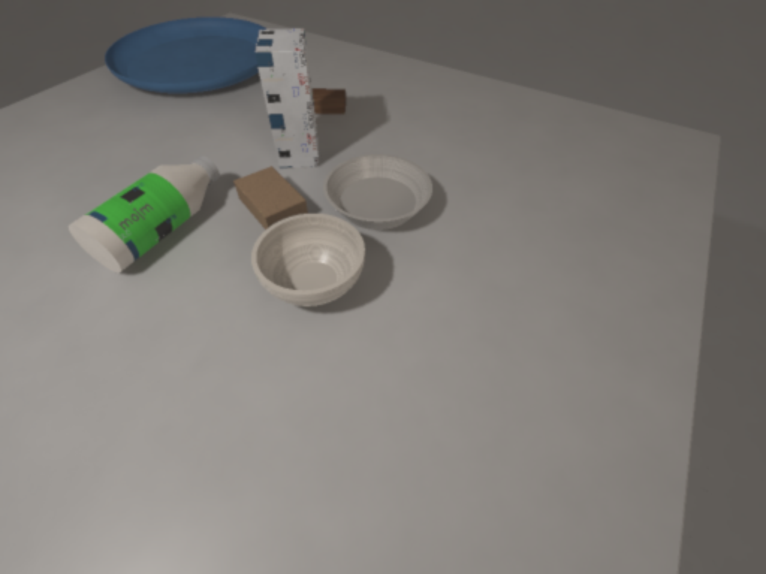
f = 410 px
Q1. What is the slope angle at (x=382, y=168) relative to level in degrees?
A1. About 57°.

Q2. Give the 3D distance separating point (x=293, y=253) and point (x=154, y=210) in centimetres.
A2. About 13.9cm.

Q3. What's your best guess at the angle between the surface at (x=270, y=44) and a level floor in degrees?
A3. About 1°.

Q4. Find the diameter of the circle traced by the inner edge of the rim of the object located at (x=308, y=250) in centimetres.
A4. About 9.2cm.

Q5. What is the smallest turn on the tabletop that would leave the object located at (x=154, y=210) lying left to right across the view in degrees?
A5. About 62°.

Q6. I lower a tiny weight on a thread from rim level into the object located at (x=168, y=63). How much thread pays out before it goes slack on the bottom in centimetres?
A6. About 2.4cm.

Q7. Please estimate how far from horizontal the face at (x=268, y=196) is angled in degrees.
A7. About 0°.

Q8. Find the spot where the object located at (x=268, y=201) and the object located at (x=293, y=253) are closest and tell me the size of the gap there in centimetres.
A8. About 3.3cm.

